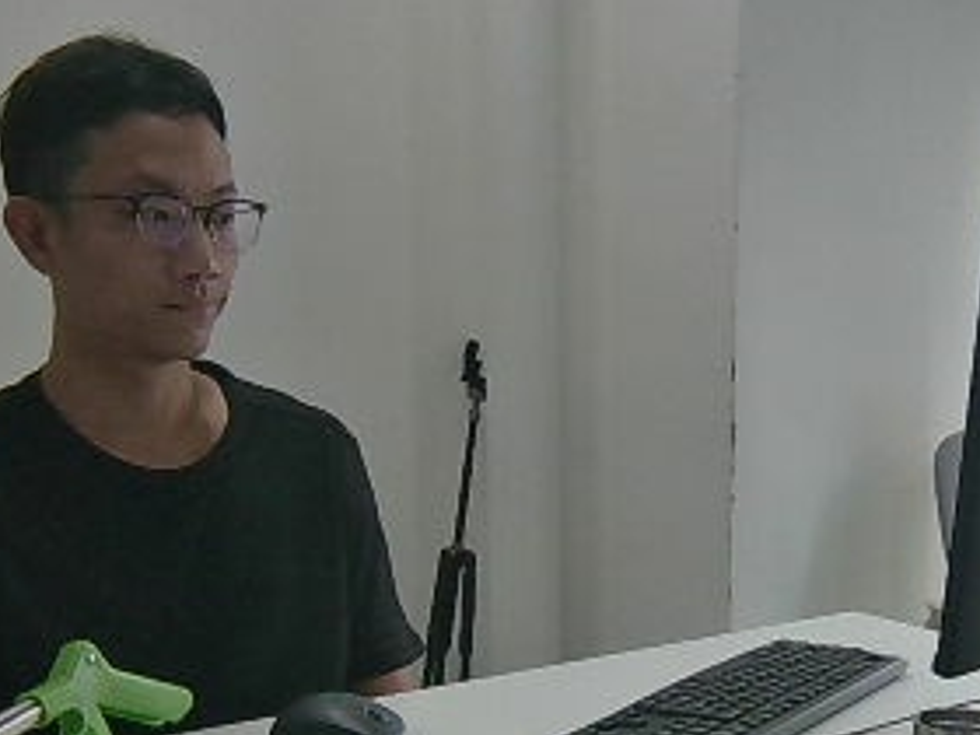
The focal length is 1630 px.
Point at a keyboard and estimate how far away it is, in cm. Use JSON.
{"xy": [701, 726], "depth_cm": 130.9}
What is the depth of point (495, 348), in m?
2.74
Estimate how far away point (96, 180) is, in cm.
130.8
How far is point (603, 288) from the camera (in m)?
2.59
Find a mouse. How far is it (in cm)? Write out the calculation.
Location: (327, 722)
Edge pixels: (275, 719), (404, 725)
Size in the image = √((404 - 275)² + (725 - 719)²) = 129 px
Real size ≈ 10.1 cm
Depth = focal length · real size / size in the image = 1630 · 10.1 / 129 = 127.6 cm
